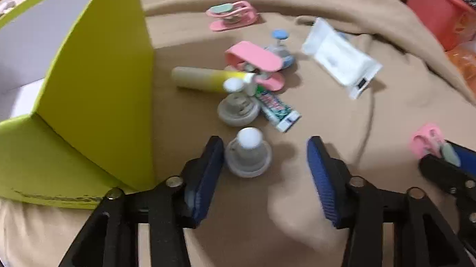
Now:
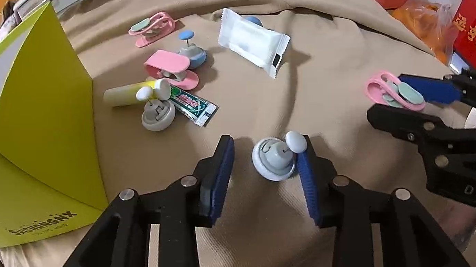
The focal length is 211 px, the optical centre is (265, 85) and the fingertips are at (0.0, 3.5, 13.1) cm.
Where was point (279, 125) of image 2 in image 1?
[359, 149]
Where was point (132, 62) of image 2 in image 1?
[205, 44]
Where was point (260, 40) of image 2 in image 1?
[351, 60]
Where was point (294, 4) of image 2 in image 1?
[375, 30]
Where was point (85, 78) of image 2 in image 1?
[148, 46]
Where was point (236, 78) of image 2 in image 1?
[319, 90]
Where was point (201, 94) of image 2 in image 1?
[283, 98]
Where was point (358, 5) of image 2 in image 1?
[428, 45]
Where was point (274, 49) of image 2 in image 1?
[362, 73]
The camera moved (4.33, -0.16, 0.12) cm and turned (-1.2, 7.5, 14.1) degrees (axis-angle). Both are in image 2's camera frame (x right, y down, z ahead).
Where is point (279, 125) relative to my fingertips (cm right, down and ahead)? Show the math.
In image 1: (359, 149)
Lens distortion: too large to triangulate
Depth ≈ 13.5 cm
Right of the camera = (x − centre x) × depth ÷ focal length = (279 − 265) × 13.5 ÷ 211 = 0.9 cm
Down from the camera = (y − centre y) × depth ÷ focal length = (125 − 85) × 13.5 ÷ 211 = 2.6 cm
From the fingertips = (right, down, depth) − fingertips = (0.9, 2.6, 13.5) − (0.0, 3.5, 13.1) = (0.9, -0.9, 0.4) cm
Would the fingertips close on that exact spot? maybe
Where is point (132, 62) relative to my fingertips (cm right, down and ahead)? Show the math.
In image 1: (205, 44)
Lens distortion: too large to triangulate
Depth ≈ 17.8 cm
Right of the camera ≈ -13.2 cm
Down from the camera ≈ -2.3 cm
From the fingertips = (right, down, depth) − fingertips = (-13.2, -2.3, 17.8) − (0.0, 3.5, 13.1) = (-13.2, -5.8, 4.7) cm
Would the fingertips close on that exact spot? no
